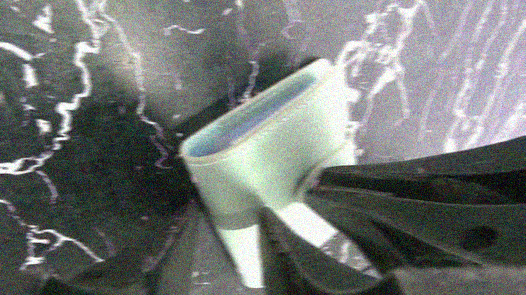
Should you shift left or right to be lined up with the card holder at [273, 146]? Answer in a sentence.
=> To center on the card holder at [273, 146], the arm must translate right.
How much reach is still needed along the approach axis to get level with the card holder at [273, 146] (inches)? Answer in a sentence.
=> The along-axis distance from the fingertips to the card holder at [273, 146] works out to 0.3 inches.
